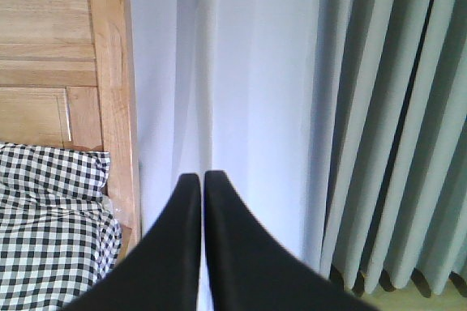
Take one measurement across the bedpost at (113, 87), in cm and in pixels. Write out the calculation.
Physical size ≈ 7.1 cm
Edges: (98, 89), (133, 86)
Apparent size = sqrt((133 - 98)^2 + (89 - 86)^2) = 35 px
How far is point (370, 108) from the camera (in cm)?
106.7
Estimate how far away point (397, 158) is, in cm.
105.1
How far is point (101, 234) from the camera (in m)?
0.762
